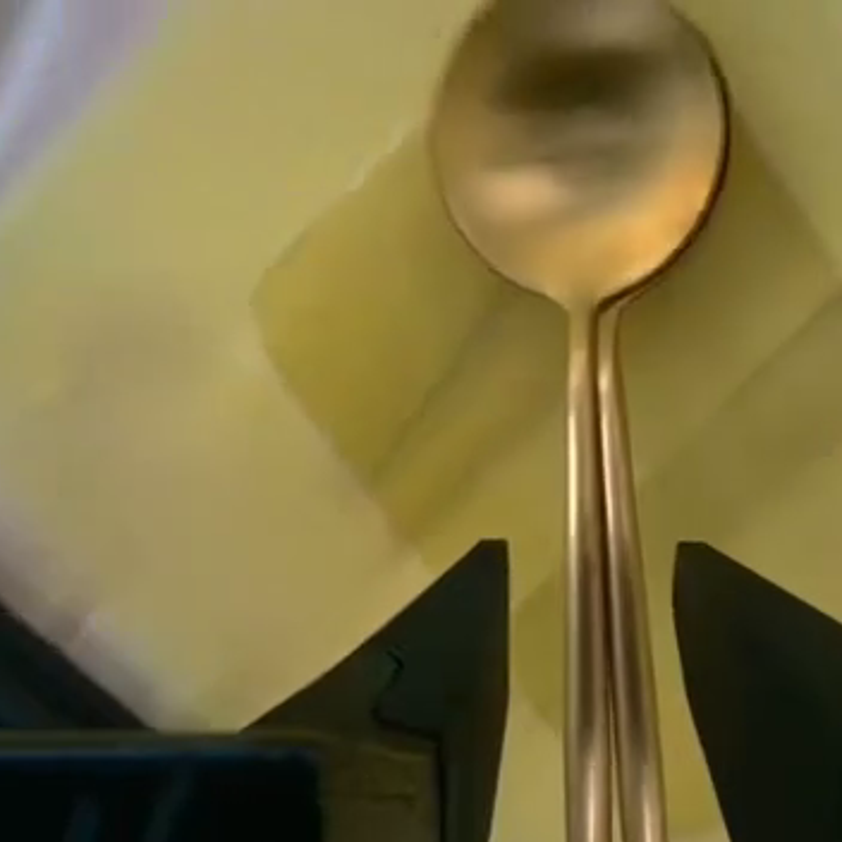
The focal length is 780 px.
Query: What's the horizontal offset of the yellow bin @ (111, 383) from the tool tip in this view, in millimeters? Positive means right.
Result: -109
Query: Tell me how much farther the gripper must advance to line up with the yellow bin @ (111, 383). Use millimeters.
Result: 80
Query: Teleop question: on the wrist feed, do I drive up or down to aim at the gold spoon @ (589, 288)?
Result: up
Query: The gold spoon @ (589, 288): how far in front of the fingers, along the direction the hand points, in millimeters?
Result: 40
